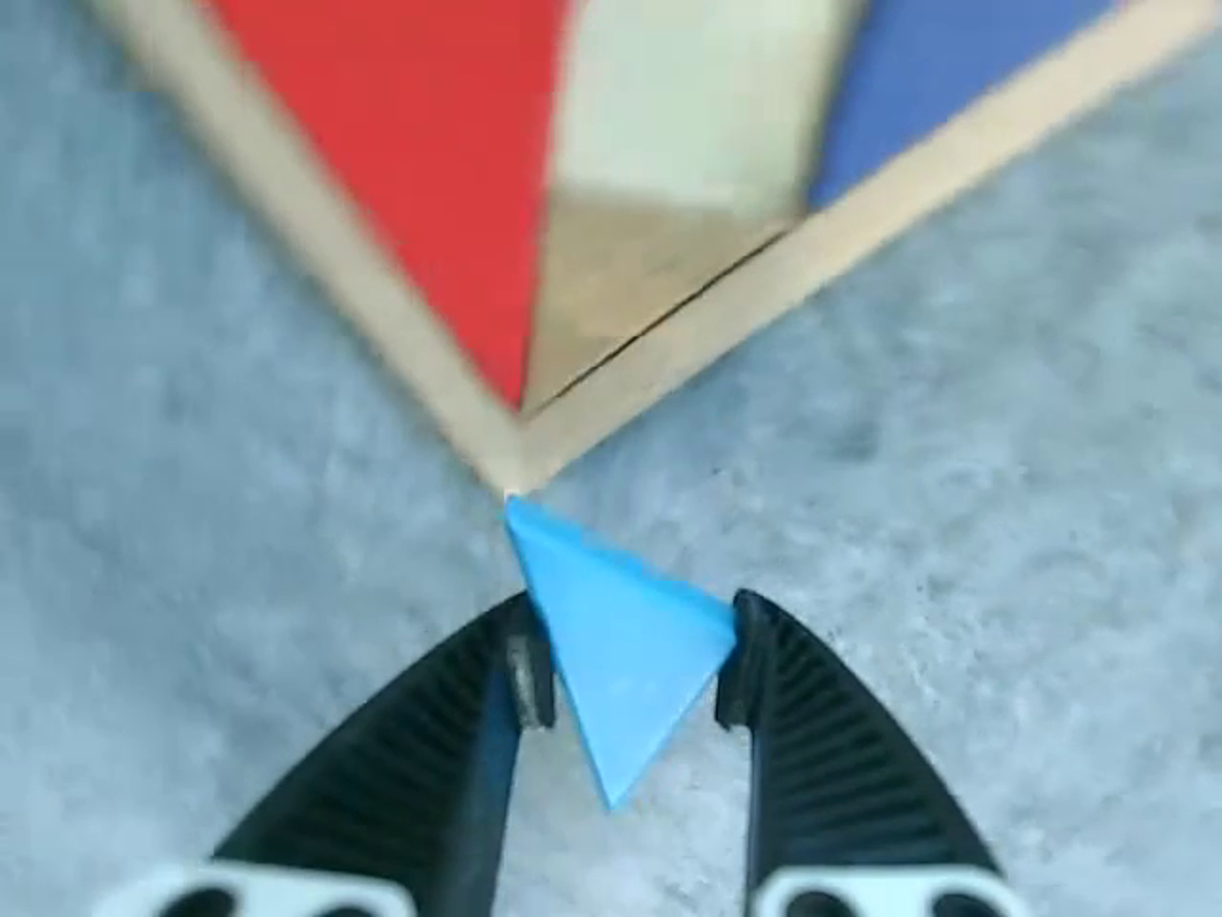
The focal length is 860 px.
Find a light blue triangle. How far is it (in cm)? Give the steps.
Location: (642, 640)
Edges: (553, 655), (713, 598)
Apparent size = sqrt((713 - 553)^2 + (655 - 598)^2) = 170 px
Actual size ≈ 2.3 cm
Distance = focal length * actual size / apparent size = 860 * 2.3 / 170 = 11.6 cm
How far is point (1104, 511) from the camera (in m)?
0.150
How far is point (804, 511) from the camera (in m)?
0.150
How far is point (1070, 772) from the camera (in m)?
0.170
